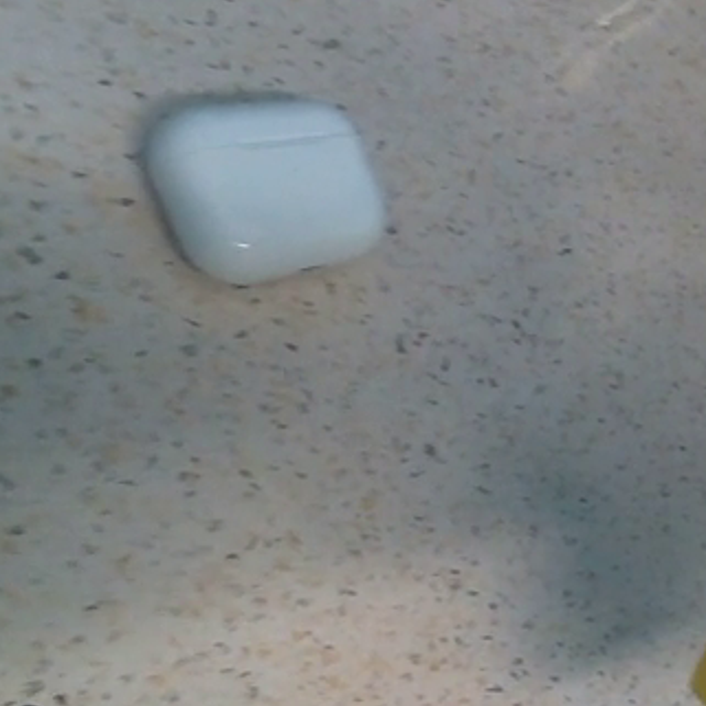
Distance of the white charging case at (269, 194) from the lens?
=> 0.207 m
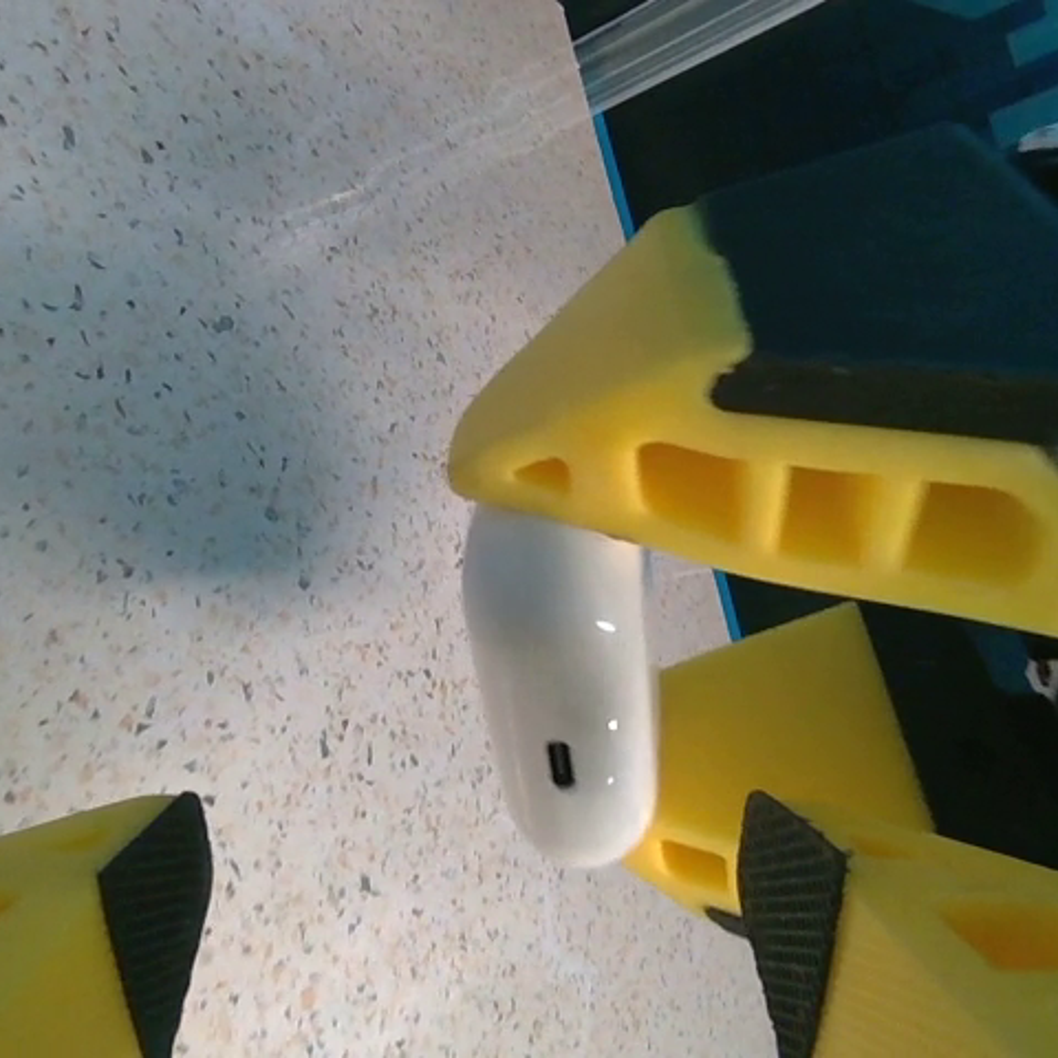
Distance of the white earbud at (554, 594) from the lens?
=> 0.091 m
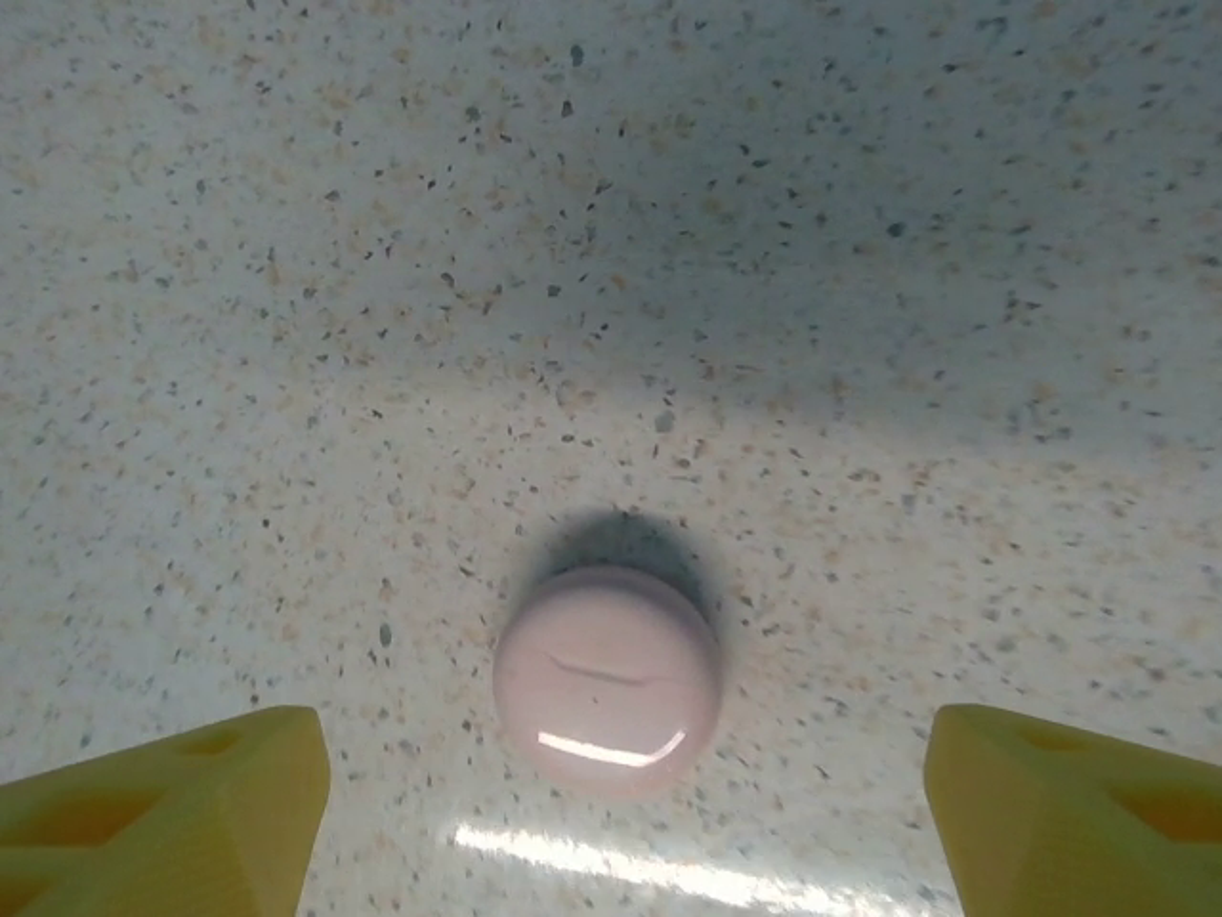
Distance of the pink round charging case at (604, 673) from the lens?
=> 0.152 m
